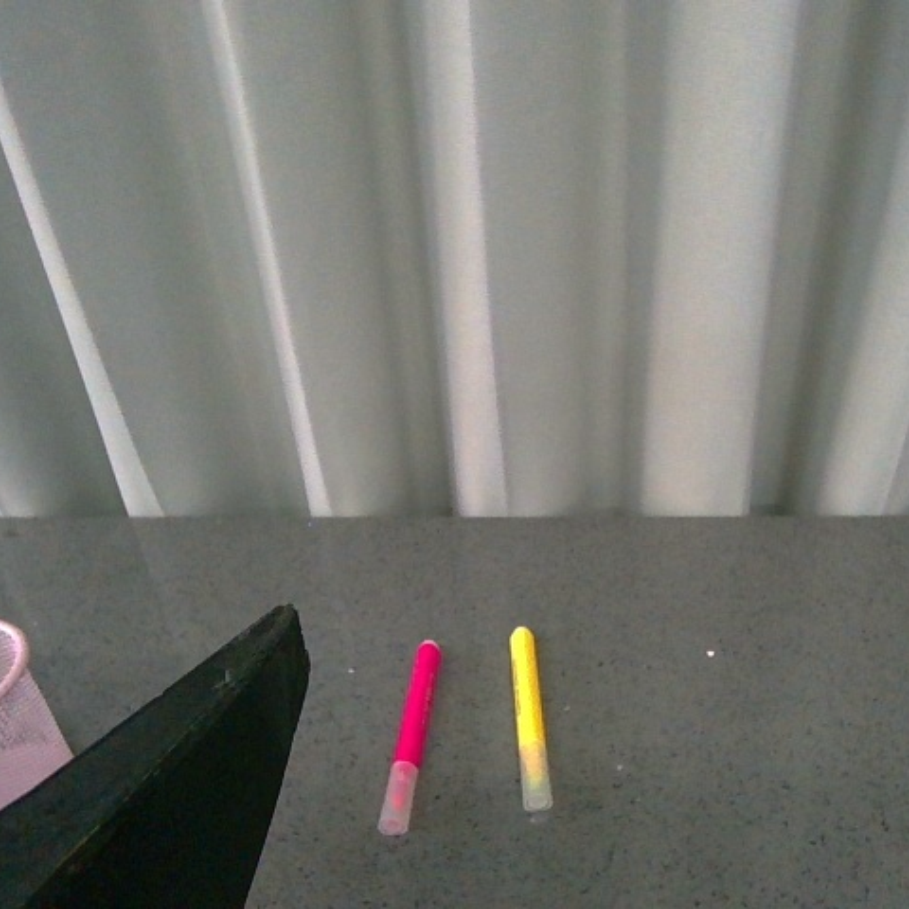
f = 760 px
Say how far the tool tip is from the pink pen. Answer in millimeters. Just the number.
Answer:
366
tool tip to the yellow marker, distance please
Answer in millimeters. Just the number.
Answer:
366
